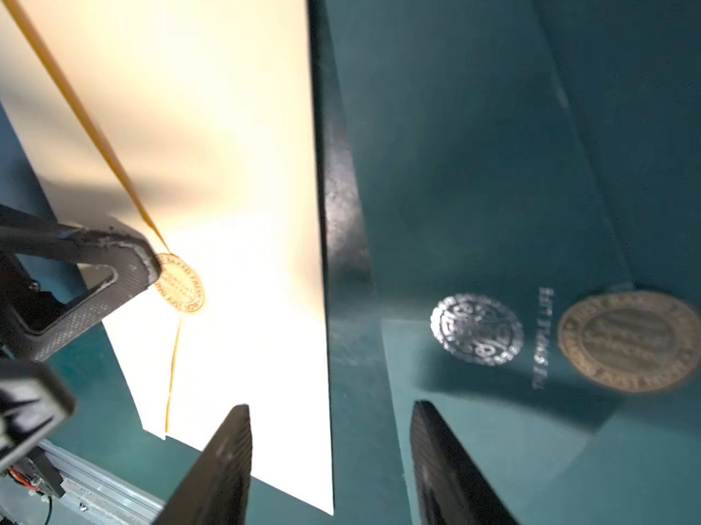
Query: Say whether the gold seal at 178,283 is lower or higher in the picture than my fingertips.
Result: The gold seal at 178,283 is higher in the picture.
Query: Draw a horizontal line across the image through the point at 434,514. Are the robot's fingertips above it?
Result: Yes.
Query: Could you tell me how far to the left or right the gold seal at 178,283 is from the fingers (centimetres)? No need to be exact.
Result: 5 centimetres to the left.
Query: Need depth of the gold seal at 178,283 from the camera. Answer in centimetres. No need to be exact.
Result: 13 centimetres.
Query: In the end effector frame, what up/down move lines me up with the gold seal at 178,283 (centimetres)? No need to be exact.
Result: 1 centimetre up.
